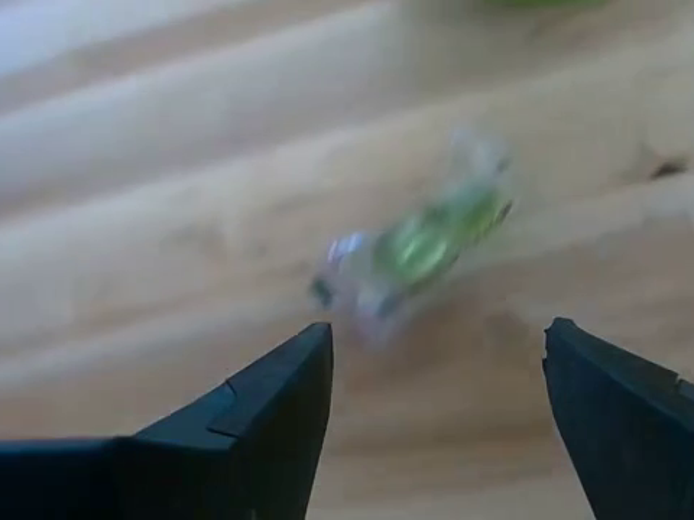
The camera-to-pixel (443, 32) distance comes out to 6.3 in.
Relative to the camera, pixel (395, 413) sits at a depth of 5.7 in.
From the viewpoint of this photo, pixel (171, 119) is 6.9 in away.
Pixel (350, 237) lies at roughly 6.2 in from the camera.
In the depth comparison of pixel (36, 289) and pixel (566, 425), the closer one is pixel (566, 425).
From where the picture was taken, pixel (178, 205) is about 6.7 in away.
